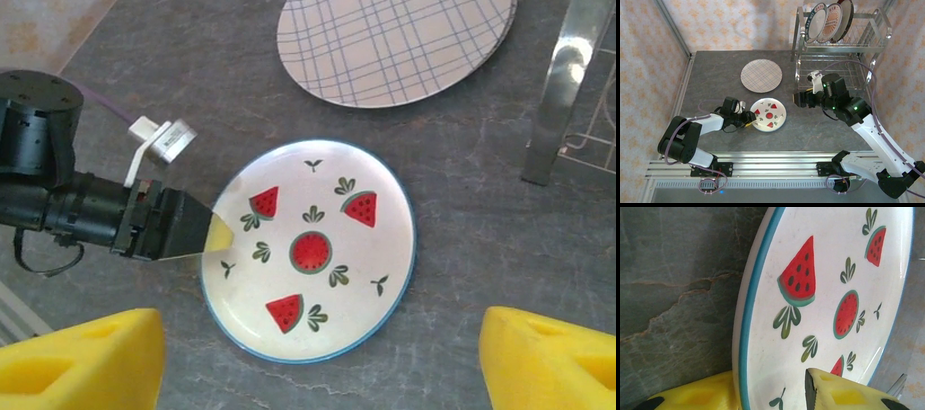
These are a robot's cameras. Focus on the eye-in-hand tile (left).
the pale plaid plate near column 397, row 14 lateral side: right
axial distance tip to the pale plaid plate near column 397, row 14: 43 centimeters
